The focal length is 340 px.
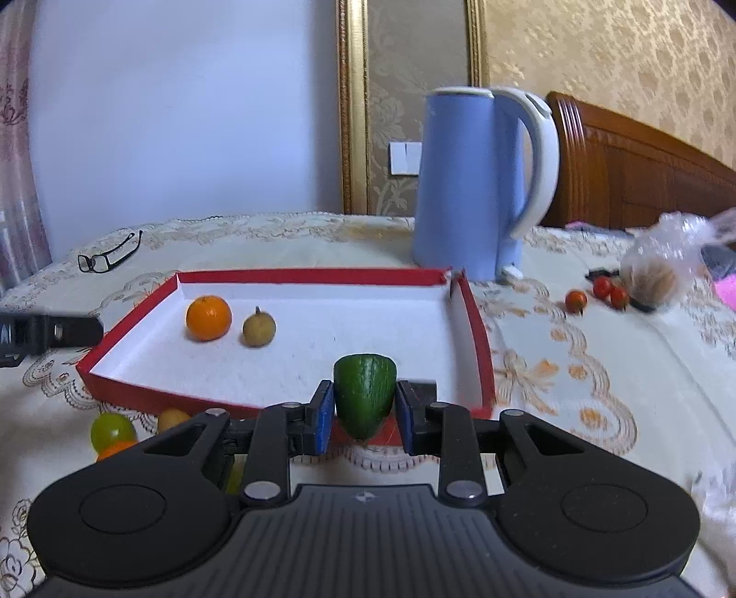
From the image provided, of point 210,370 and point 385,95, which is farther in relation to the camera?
point 385,95

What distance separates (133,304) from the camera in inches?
14.62

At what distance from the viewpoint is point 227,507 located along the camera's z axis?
50mm

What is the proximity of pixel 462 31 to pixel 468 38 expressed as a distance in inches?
1.12

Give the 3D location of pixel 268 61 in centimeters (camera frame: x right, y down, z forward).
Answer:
(-28.1, -71.9, 79.5)

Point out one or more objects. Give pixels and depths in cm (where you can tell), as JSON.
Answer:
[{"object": "green avocado", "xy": [365, 391], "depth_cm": 13.2}, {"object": "plastic bag", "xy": [663, 272]}, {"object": "box", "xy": [479, 336], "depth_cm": 25.2}, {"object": "green fruit", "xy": [112, 430], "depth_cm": 16.7}]

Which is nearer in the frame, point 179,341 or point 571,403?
point 571,403

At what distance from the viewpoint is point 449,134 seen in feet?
1.146

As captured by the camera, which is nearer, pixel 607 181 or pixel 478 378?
pixel 478 378

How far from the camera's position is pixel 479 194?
1.187 ft

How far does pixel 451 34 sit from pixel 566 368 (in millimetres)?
928

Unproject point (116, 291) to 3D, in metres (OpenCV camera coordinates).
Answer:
(-0.365, -0.023, 0.411)

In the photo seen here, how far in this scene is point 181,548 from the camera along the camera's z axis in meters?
0.037

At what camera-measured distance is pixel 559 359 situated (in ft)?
0.868

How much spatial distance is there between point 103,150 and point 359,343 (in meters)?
1.204

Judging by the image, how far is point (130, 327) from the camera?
0.286 metres

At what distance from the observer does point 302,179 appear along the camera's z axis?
3.198ft

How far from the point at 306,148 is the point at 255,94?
0.777 ft
